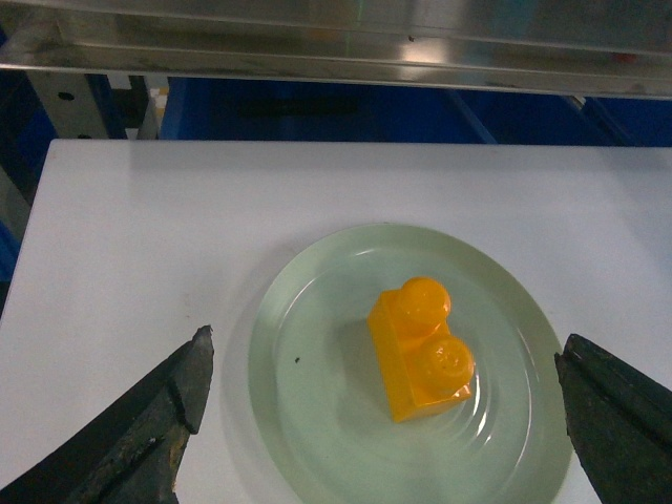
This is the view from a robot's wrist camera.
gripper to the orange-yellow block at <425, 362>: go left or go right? Right.
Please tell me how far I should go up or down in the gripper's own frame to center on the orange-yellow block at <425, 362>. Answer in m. Down by 0.070m.
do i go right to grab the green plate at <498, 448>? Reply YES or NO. YES.
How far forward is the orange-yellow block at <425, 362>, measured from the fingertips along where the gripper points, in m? Approximately 0.070m.
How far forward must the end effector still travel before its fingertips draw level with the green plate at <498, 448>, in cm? Approximately 6.9cm.
